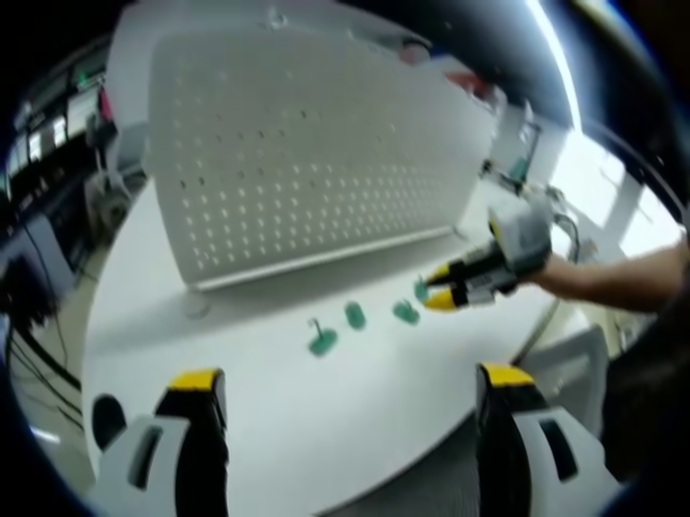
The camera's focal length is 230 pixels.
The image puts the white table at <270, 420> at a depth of 8in.
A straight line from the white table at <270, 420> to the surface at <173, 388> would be 7in long.
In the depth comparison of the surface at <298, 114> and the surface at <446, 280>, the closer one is the surface at <298, 114>.
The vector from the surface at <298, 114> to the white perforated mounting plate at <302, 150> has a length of 2in.
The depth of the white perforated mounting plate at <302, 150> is 11in.
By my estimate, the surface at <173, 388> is 3in from the camera.
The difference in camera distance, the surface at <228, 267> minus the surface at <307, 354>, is 2in.
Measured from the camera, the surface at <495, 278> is 9in away.
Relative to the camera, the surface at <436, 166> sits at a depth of 17in.
